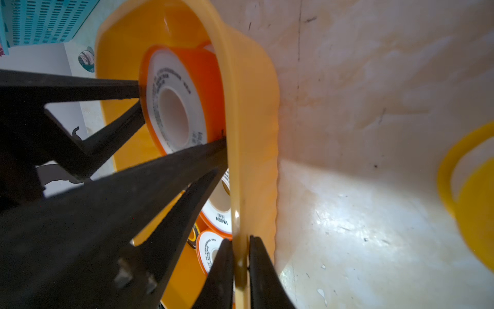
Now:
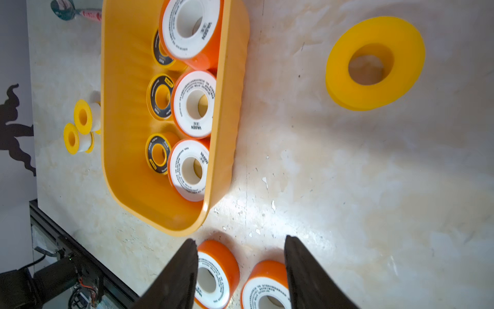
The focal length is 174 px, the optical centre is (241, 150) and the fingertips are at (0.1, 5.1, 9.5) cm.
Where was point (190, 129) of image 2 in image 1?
[215, 220]
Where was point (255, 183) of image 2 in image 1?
[307, 291]
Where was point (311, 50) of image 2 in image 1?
[401, 123]
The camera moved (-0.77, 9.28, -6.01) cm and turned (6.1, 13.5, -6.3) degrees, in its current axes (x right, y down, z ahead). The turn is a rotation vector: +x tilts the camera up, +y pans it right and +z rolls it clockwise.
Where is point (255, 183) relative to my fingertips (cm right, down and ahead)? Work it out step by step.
Same point in image 1: (307, 291)
Lens distortion: small
Without the rotation = (307, 291) rotated by (-6.1, -13.5, 6.3) degrees = (250, 321)
Parallax in y = 321 - 183 = 138 px
Pixels from centre = 321 - 150 = 171 px
Depth = (focal length * move down - pixels from centre * move ahead) / parallax = (174 * 9.28 - 171 * (-6.01)) / 138 = (1614.72 - (-1027.71)) / 138 = 2642.43 / 138 = 19.1 cm
Right of the camera ≈ 1.5 cm
Down from the camera ≈ 3.4 cm
Offset = (right, down, depth) - fingertips = (1.5, 3.4, 19.1) - (0.1, 5.1, 9.5) = (1.4, -1.7, 9.6) cm
Is that point where the fingertips would close? no
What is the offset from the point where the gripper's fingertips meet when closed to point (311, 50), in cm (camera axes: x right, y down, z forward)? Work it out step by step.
Same point in image 1: (401, 123)
Lens distortion: small
Without the rotation = (401, 123) rotated by (-6.1, -13.5, 6.3) degrees = (338, 157)
Parallax in y = 157 - 50 = 107 px
Pixels from centre = 157 - 150 = 7 px
Depth = (focal length * move down - pixels from centre * move ahead) / parallax = (174 * 9.28 - 7 * (-6.01)) / 107 = (1614.72 - (-42.07)) / 107 = 1656.79 / 107 = 15.5 cm
Right of the camera ≈ 6.2 cm
Down from the camera ≈ -8.4 cm
Offset = (right, down, depth) - fingertips = (6.2, -8.4, 15.5) - (0.1, 5.1, 9.5) = (6.1, -13.5, 6.0) cm
Is that point where the fingertips would close? no
